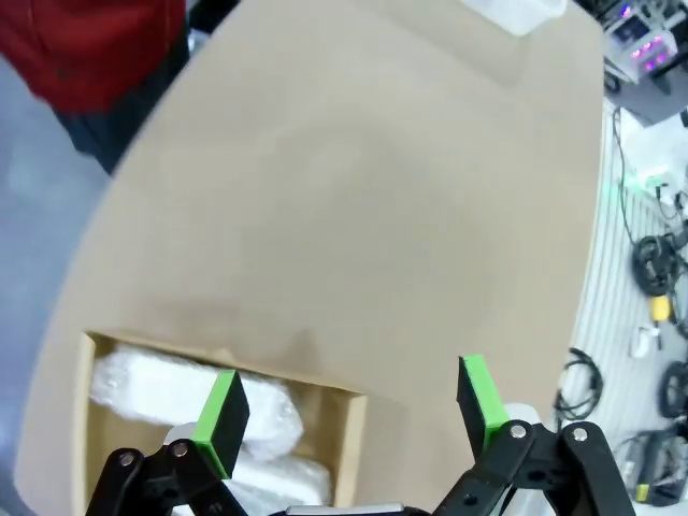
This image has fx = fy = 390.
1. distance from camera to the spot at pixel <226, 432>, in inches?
Around 4.8 in.
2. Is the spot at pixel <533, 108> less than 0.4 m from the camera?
no
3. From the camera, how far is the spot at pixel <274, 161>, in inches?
It's roughly 16.2 in from the lens.
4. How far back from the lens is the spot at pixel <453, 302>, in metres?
I'd estimate 0.436 m.
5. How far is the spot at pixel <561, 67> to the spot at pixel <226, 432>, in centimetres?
They're about 73.1 cm apart.
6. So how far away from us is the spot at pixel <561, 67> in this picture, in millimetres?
It's roughly 558 mm from the lens.
